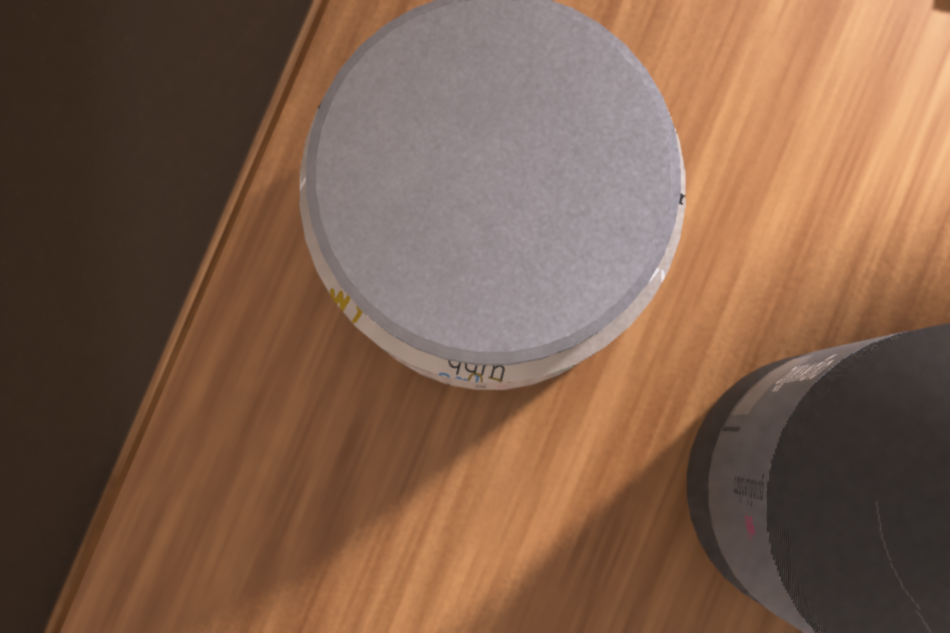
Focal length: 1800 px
How far does the camera sit from the point at 933,57?
about 419 mm
What's the depth to the jar near 492,190?
about 320 mm
distance camera the point at 463,169
about 320 mm
Which of these two is further from the camera: the point at 466,346, the point at 294,295?
the point at 294,295
how far apart the point at 524,543 and the jar near 492,190
about 119 mm
Camera distance of the point at 861,403?
about 268 mm
